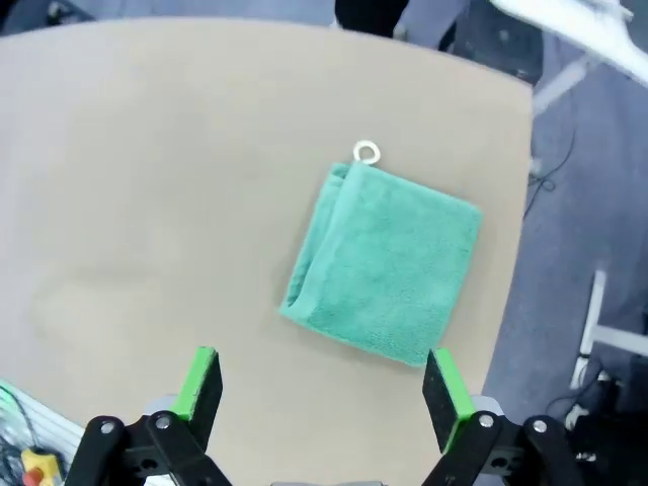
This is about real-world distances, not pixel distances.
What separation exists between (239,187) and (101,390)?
323 millimetres

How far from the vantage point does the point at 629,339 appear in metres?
0.943

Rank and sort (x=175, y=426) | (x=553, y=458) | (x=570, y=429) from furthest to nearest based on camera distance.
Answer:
(x=570, y=429) → (x=175, y=426) → (x=553, y=458)

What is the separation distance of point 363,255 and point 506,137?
0.232 m

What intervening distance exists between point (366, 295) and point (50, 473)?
727 mm

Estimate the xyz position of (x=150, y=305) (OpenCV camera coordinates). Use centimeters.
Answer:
(-20.8, 6.4, 39.7)

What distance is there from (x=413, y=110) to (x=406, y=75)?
4.8 centimetres

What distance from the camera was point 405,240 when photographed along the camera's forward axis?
372 mm

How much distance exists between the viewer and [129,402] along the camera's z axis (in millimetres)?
393

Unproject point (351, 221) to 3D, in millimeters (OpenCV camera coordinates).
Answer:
(27, -31, 374)

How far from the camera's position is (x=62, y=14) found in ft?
3.880

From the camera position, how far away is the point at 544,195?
4.172ft

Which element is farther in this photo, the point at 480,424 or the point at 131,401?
the point at 131,401

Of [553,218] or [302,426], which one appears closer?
[302,426]

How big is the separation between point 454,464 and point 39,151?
60.1 cm

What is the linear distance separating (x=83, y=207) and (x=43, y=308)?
0.160m

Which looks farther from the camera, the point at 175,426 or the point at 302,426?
the point at 302,426

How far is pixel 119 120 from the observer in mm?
407

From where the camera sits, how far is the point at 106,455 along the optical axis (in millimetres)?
73

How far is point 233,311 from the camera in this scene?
1.293ft

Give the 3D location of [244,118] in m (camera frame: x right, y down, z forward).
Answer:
(-0.095, -0.155, 0.401)

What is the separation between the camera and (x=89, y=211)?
1.322ft

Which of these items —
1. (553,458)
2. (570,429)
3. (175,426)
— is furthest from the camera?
(570,429)
